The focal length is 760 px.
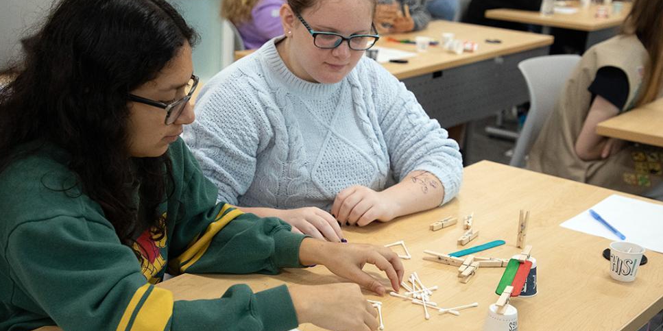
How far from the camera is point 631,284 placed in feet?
5.01

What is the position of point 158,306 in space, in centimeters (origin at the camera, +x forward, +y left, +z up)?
(112, 26, -21)

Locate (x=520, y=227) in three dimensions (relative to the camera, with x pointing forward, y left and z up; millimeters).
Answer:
(1667, -415, -137)

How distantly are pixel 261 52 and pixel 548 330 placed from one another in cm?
99

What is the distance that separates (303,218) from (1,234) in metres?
0.71

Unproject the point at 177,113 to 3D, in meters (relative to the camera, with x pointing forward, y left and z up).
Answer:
(1.23, 0.25, 0.08)

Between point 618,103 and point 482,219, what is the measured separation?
1.28 m

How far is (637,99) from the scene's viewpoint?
2945 mm

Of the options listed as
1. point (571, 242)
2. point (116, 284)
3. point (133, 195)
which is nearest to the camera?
point (116, 284)

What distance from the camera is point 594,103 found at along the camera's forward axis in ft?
9.40

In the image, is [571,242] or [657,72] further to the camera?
[657,72]

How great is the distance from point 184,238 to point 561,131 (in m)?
1.85

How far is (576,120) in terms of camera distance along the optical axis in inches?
115

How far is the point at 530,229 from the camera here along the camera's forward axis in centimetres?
179

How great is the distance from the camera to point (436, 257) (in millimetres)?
1603

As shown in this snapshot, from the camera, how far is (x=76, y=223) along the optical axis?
1.10m

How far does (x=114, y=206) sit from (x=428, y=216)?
2.86 feet

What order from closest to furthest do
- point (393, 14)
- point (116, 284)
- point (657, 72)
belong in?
1. point (116, 284)
2. point (657, 72)
3. point (393, 14)

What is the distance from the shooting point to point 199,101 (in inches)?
74.0

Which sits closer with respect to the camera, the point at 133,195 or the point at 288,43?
the point at 133,195

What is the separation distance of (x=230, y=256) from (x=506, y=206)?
77 cm

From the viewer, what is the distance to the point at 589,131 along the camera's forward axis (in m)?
2.87
